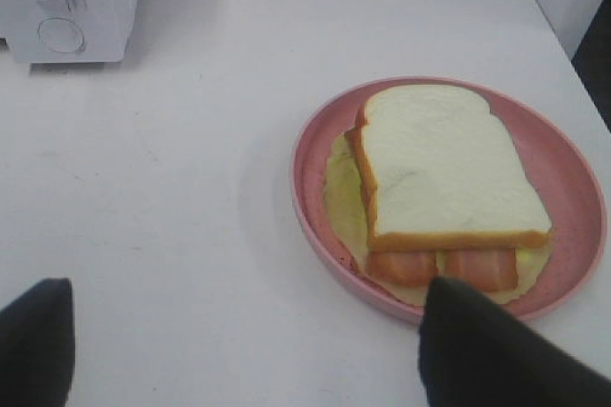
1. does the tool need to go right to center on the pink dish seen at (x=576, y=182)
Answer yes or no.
Yes.
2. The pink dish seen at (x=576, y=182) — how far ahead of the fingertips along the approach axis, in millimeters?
The pink dish seen at (x=576, y=182) is 283 millimeters ahead.
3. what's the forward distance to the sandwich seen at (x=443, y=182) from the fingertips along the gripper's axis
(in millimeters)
That'd be 254 millimeters.
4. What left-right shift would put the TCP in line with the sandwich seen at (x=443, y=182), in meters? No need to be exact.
Something like 0.13 meters right.
